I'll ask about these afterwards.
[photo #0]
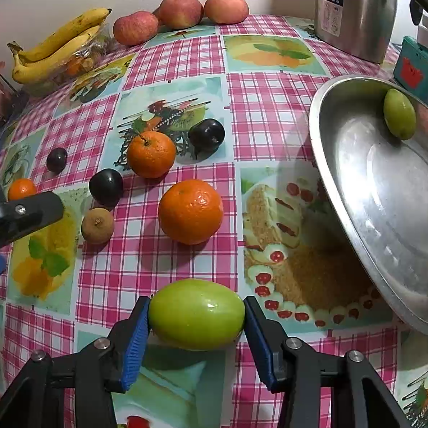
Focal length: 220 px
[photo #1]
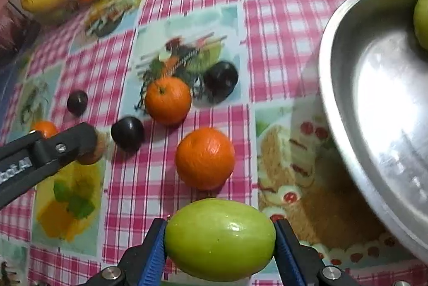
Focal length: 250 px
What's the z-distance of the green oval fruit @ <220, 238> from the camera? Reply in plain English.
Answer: It's 10 cm away.
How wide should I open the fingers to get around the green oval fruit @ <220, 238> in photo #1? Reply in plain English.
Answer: I'd say 5 cm.
